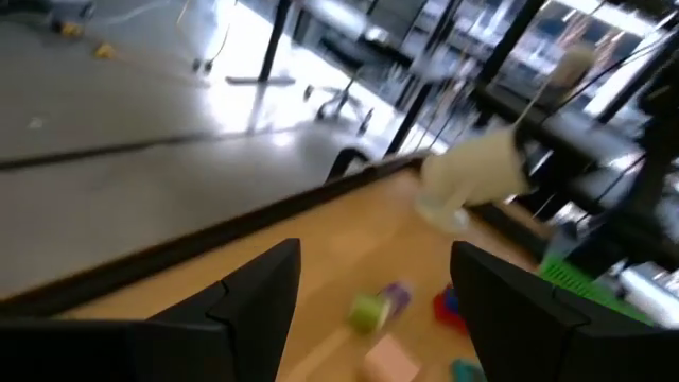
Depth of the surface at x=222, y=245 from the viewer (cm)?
37 cm.
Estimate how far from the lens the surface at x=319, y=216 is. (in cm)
48 cm.
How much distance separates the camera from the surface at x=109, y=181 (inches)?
59 in.
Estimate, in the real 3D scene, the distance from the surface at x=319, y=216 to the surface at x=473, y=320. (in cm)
39 cm.
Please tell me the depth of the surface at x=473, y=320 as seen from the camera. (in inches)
4 in.
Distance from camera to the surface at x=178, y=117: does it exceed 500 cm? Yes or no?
No.
